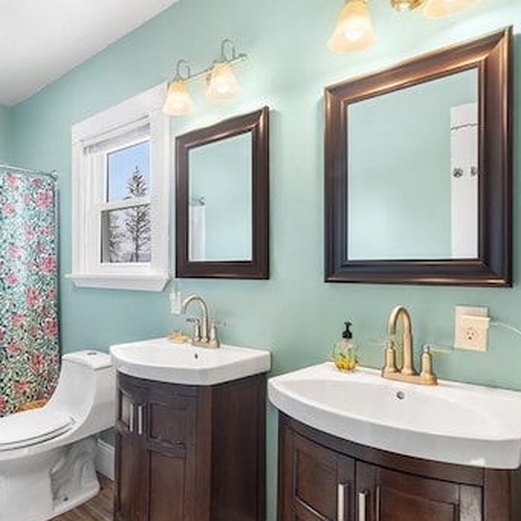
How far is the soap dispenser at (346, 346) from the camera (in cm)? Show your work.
Opposite edges: (345, 321), (345, 371)
Actual size ≈ 17.8 cm
Size in pixels = 371 - 321 = 50 px
Focal length ≈ 440 px
Distance from the camera = focal length · actual size / size in pixels = 440 · 17.8 / 50 = 156.6 cm
